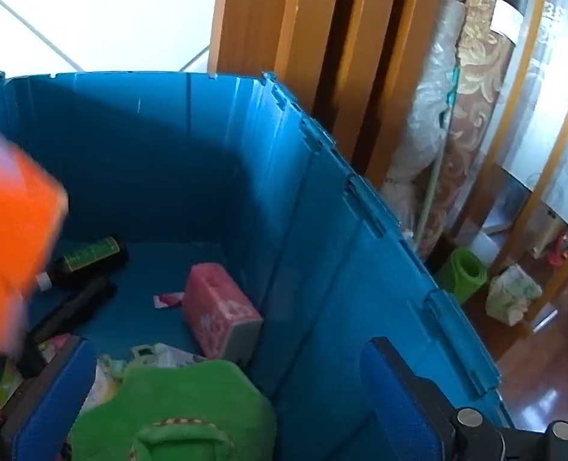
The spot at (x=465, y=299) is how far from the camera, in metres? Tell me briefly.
Around 1.099 metres.

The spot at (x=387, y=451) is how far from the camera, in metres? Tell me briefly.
Around 0.189 metres.

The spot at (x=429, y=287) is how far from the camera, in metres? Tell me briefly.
Around 0.191 metres.

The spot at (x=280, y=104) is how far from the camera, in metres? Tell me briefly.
Around 0.419 metres.

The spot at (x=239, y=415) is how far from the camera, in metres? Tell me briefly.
Around 0.309 metres.

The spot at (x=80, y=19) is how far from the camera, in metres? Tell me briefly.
Around 0.527 metres.

